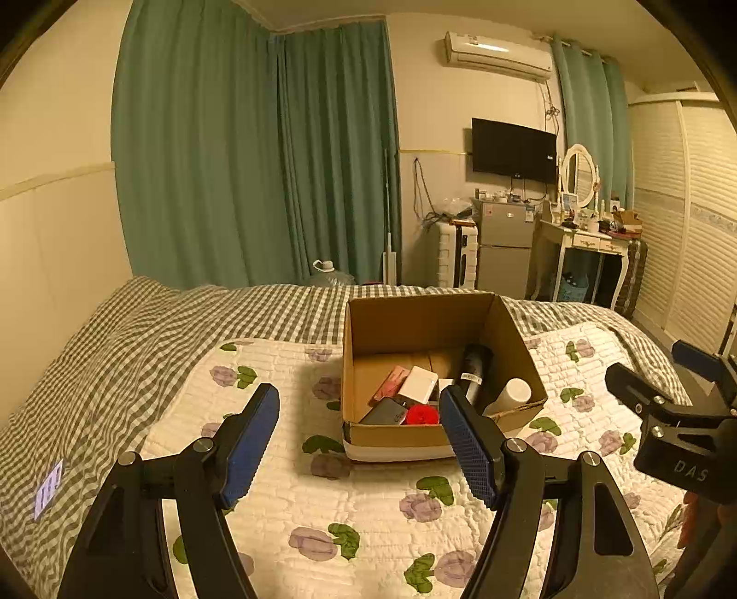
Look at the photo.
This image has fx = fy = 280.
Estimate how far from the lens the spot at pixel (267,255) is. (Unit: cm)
I'd say 190.0cm.

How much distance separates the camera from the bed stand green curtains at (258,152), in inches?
It's 64.2in away.

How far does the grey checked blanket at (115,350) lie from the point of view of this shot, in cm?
I'd estimate 40.1cm.

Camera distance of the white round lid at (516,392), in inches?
10.3in from the camera.

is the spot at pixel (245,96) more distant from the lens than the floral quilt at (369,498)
Yes.

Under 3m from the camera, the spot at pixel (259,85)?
Yes.

